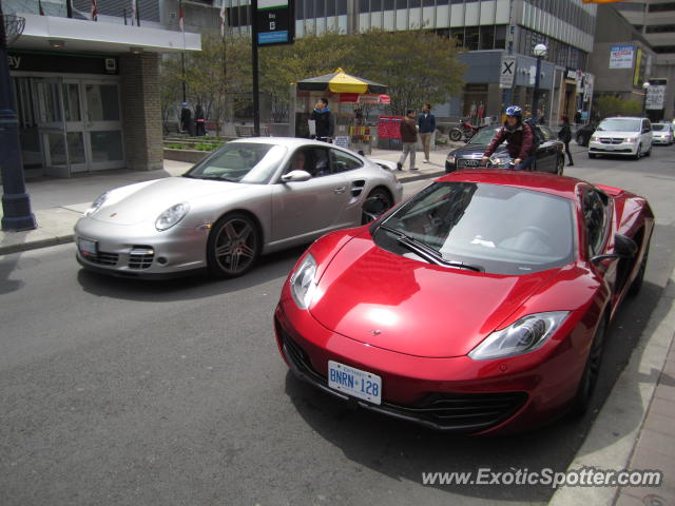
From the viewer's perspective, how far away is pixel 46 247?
7.59 meters

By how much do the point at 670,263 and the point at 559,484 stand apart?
17.8 ft

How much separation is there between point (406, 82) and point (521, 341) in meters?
25.2

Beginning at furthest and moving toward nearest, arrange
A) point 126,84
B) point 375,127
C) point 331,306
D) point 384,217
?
point 375,127, point 126,84, point 384,217, point 331,306

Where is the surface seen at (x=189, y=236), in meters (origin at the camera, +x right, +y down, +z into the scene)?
(-1.47, -0.16, 5.57)

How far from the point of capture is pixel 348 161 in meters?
7.59

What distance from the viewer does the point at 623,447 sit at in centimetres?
308

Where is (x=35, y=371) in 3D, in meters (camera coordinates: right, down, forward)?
(-2.11, 0.83, 3.93)

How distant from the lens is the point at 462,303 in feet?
10.4

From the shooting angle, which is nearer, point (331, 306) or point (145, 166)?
point (331, 306)

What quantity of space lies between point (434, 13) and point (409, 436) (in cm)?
4695

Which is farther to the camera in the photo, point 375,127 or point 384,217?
point 375,127

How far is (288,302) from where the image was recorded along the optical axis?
3.52 m

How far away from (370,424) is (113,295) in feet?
10.7

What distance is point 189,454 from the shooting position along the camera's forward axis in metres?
3.01

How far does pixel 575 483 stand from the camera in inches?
110

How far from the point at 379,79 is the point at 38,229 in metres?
21.7

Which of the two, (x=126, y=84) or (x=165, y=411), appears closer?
(x=165, y=411)

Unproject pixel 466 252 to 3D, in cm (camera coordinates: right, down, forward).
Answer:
(86, 0, 376)

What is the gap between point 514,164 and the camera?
8.44m

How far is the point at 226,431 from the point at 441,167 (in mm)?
15578

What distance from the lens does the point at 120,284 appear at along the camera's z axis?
5824 millimetres

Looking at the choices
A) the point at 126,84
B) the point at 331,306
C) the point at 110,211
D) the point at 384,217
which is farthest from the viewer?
the point at 126,84
